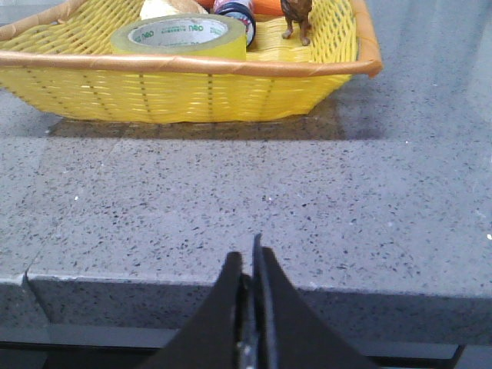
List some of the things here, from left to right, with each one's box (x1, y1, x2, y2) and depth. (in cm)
1. yellow basket: [0, 0, 382, 123], 25.3 cm
2. yellow tape roll: [111, 14, 246, 59], 34.6 cm

